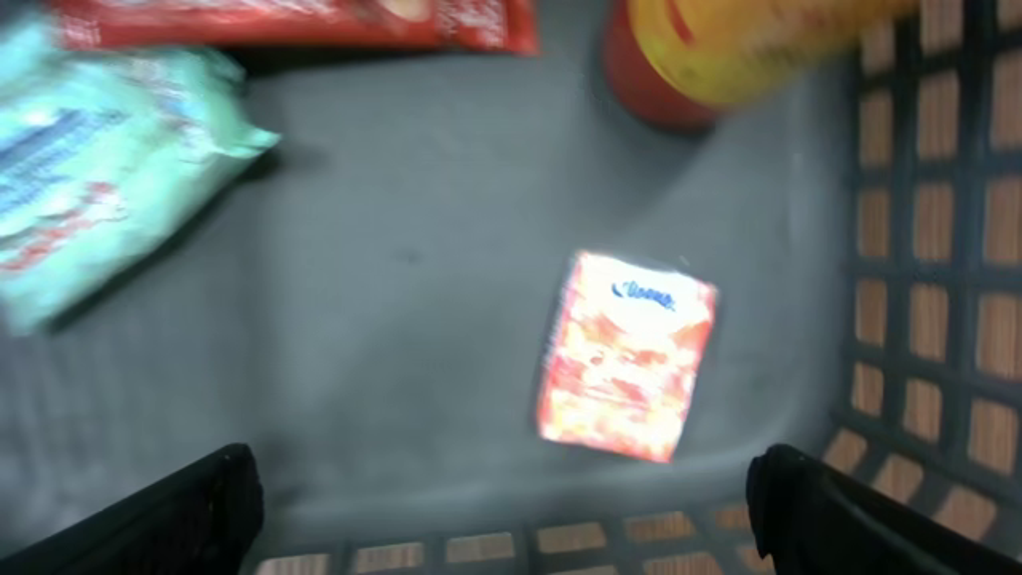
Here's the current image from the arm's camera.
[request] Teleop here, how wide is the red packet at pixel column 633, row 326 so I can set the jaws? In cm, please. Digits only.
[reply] 5.5
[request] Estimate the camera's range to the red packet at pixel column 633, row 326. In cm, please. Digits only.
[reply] 19.4
